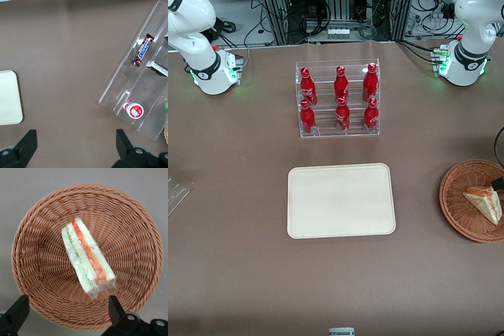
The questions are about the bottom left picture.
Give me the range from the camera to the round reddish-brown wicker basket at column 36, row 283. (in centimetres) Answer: 29.7
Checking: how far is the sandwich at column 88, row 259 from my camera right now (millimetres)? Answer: 210
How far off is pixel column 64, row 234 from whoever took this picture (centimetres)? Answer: 26.5
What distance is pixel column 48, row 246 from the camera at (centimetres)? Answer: 29.6
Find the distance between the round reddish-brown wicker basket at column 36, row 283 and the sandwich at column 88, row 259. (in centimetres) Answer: 15.3
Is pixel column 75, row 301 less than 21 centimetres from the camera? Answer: No.
